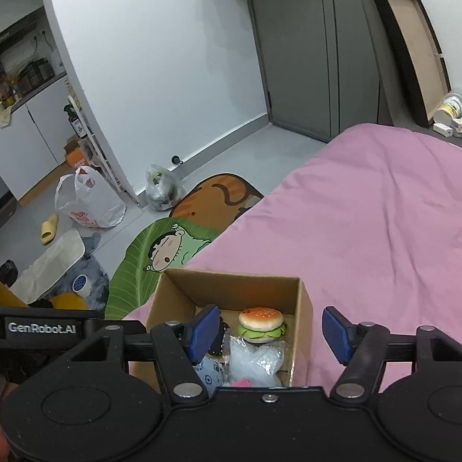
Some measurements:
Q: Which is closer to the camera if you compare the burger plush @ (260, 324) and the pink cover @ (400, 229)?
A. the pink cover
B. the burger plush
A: B.
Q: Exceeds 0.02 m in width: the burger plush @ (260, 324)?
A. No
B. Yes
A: B.
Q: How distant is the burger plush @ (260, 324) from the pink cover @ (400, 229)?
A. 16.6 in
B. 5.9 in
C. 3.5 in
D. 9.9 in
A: D.
